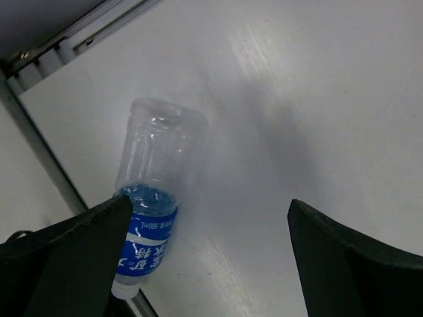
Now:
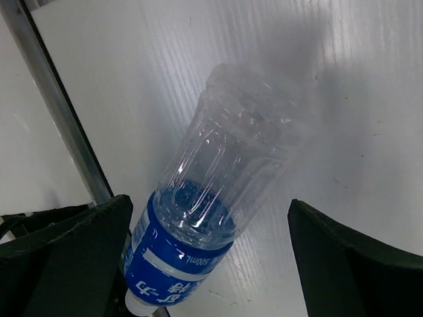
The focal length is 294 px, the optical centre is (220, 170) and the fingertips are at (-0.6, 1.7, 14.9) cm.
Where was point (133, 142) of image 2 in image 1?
[98, 166]
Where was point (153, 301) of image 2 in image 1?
[127, 271]
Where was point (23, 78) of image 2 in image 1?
[16, 141]
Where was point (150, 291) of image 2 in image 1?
[123, 261]
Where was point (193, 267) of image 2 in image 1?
[150, 232]
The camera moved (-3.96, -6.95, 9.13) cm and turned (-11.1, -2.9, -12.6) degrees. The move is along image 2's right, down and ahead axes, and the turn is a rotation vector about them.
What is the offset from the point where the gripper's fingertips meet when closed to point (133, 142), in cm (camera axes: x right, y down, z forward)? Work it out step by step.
Same point in image 1: (98, 166)
Lens distortion: small
With the camera's turn undone = (98, 166) rotated by (11.1, 2.9, 12.6) degrees = (122, 84)
Disparity in y = 84 - 142 = -58 px
Pixels from centre = 84 - 170 = -86 px
Depth = (focal length * move down - pixels from centre * move ahead) / disparity = (294 * (-6.95) - (-86) * 9.13) / (-58) = (-2043.3 - (-785.18)) / (-58) = -1258.12 / (-58) = 21.7 cm
Right of the camera = (x - centre x) * depth / focal length = (133 - 220) * 21.7 / 294 = -6.4 cm
Down from the camera = (y - centre y) * depth / focal length = (142 - 170) * 21.7 / 294 = -2.1 cm
From the fingertips = (right, down, depth) - fingertips = (-6.4, -2.1, 21.7) - (-0.6, 1.7, 14.9) = (-5.8, -3.8, 6.8) cm
Between the fingers? no
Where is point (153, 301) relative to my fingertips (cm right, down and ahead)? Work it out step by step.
Same point in image 1: (127, 271)
Lens distortion: small
With the camera's turn undone = (127, 271) rotated by (11.1, 2.9, 12.6) degrees = (134, 190)
Disparity in y = 190 - 301 = -111 px
Pixels from centre = 190 - 170 = 20 px
Depth = (focal length * move down - pixels from centre * move ahead) / disparity = (294 * (-6.95) - 20 * 9.13) / (-111) = (-2043.3 - 182.6) / (-111) = -2225.9 / (-111) = 20.1 cm
Right of the camera = (x - centre x) * depth / focal length = (153 - 220) * 20.1 / 294 = -4.6 cm
Down from the camera = (y - centre y) * depth / focal length = (301 - 170) * 20.1 / 294 = 9.0 cm
From the fingertips = (right, down, depth) - fingertips = (-4.6, 9.0, 20.1) - (-0.6, 1.7, 14.9) = (-4.0, 7.3, 5.2) cm
Between the fingers? no
